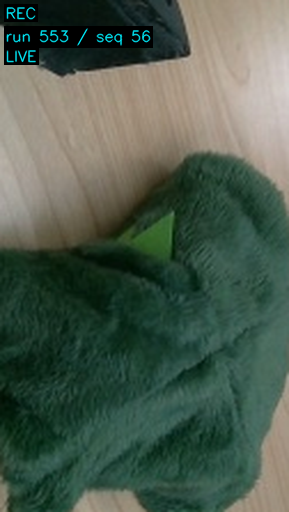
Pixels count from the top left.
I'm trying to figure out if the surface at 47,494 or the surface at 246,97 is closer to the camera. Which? The surface at 47,494
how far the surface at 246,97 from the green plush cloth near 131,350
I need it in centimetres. 14.5 centimeters
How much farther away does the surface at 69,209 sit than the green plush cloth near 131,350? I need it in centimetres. 4.7 centimeters
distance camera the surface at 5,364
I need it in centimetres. 14.4 centimeters
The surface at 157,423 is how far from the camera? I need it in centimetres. 16.2 centimeters
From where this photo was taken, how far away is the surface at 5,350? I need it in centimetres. 14.4 centimeters
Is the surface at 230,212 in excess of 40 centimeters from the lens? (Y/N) N
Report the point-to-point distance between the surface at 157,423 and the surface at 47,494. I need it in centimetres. 3.9 centimeters
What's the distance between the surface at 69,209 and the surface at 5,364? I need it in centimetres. 7.1 centimeters
